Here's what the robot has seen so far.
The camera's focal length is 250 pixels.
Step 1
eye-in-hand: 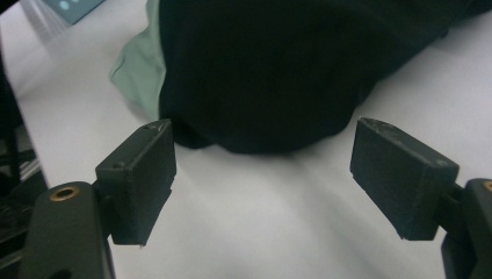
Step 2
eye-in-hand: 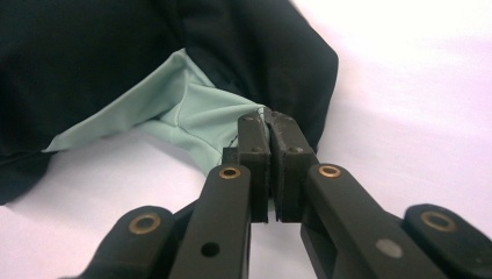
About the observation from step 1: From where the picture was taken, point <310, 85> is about 144 millimetres away.
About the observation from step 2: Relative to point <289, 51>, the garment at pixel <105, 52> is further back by 24 millimetres.
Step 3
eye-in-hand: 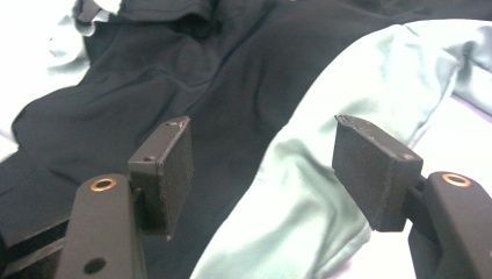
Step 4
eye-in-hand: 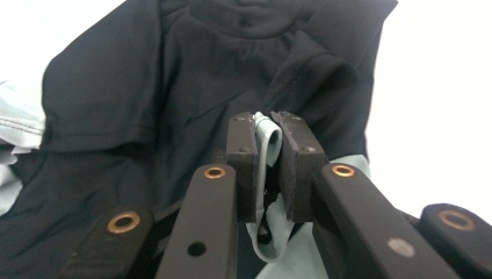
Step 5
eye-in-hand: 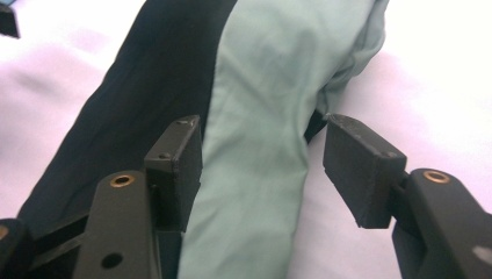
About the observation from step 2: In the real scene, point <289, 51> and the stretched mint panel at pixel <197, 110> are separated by 66 millimetres, point to point.
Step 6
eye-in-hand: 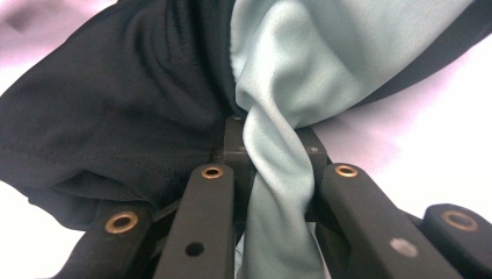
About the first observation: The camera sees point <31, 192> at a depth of 258 millimetres.
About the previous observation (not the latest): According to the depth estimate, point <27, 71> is 291 millimetres from the camera.
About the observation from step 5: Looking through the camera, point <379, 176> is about 69 millimetres away.
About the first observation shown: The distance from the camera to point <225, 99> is 150 millimetres.
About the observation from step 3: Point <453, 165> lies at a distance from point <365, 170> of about 86 millimetres.
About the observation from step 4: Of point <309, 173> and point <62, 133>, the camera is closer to point <309, 173>.
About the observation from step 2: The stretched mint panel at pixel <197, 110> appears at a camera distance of 160 millimetres.
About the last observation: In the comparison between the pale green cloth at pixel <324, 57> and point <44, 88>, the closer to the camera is the pale green cloth at pixel <324, 57>.
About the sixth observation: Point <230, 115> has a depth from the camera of 106 millimetres.
